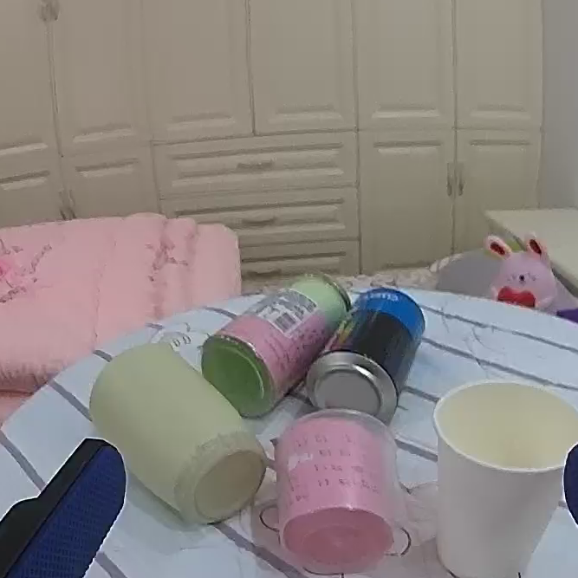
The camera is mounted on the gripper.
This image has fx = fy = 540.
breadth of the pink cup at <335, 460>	6.0 cm
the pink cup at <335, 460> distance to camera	25.0 cm
